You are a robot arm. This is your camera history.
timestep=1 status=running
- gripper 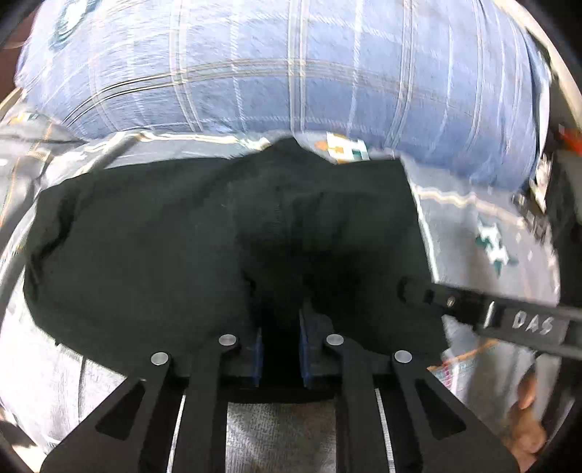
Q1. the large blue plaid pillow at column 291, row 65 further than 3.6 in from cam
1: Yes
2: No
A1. 1: Yes

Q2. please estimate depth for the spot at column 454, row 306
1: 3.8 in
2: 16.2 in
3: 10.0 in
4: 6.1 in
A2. 1: 3.8 in

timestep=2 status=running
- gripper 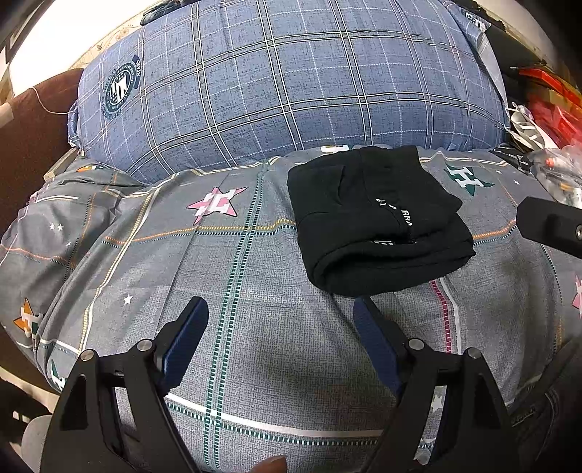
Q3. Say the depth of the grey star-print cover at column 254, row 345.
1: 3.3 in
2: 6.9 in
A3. 2: 6.9 in

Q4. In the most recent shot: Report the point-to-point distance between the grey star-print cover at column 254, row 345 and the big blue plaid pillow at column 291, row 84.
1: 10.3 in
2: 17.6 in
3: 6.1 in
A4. 2: 17.6 in

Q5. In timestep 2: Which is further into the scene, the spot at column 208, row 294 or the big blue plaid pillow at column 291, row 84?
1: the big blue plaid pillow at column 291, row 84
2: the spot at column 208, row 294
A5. 1: the big blue plaid pillow at column 291, row 84

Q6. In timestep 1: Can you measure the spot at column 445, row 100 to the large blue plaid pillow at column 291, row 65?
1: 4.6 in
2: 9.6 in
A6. 2: 9.6 in

